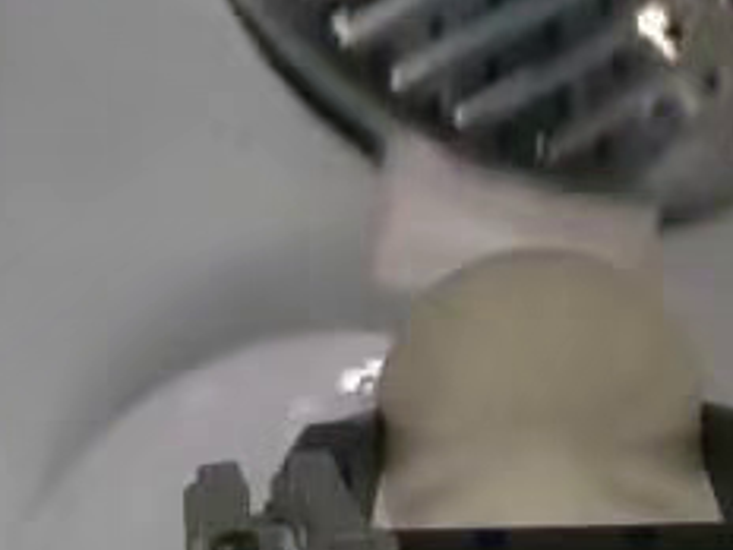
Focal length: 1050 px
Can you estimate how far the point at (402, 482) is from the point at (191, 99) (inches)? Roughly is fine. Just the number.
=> 13
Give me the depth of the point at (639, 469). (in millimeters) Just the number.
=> 224
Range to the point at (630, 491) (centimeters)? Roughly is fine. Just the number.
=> 22
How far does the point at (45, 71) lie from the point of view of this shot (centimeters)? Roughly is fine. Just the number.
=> 53
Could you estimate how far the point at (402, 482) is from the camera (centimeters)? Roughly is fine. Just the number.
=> 23
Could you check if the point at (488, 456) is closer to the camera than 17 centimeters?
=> No
